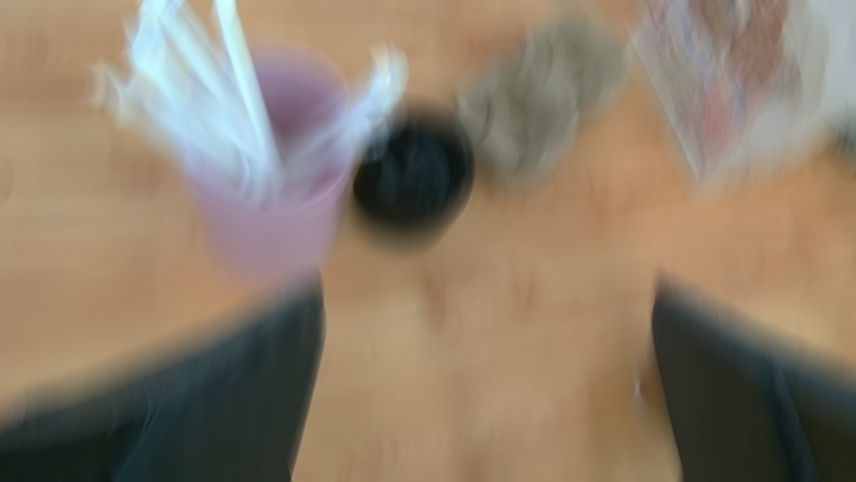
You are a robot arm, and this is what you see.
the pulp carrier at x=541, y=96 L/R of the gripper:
right
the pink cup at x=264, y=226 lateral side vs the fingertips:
left
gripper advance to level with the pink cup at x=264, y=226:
15.5 cm
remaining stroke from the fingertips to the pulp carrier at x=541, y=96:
37.3 cm
